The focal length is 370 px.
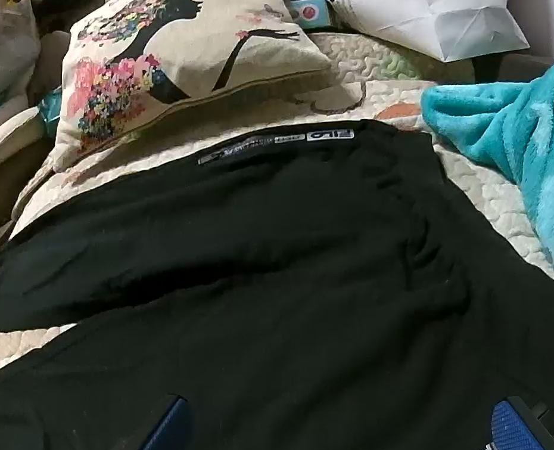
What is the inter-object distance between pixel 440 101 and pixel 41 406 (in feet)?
1.481

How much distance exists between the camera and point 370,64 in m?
0.562

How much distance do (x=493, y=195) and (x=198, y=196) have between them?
0.278 meters

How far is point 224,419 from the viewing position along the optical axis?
0.184 metres

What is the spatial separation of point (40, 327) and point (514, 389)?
0.364 meters

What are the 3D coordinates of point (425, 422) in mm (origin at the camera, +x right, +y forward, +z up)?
(76, 160, -103)

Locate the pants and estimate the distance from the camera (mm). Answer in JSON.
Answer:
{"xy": [259, 299], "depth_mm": 246}

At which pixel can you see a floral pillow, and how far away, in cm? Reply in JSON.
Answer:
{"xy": [181, 42], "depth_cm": 42.7}

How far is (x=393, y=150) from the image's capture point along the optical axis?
33.4 cm

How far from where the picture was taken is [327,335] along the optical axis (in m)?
0.213

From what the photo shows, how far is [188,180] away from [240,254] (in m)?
0.135

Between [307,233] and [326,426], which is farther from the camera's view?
[307,233]

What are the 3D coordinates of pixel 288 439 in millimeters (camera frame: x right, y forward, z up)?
(3, 168, -111)

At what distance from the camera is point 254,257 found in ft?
0.873

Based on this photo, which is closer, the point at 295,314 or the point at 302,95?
the point at 295,314

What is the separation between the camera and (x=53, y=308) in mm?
268

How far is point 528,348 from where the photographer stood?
0.547 feet

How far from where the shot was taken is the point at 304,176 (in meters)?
0.344

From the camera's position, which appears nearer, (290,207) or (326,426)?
(326,426)
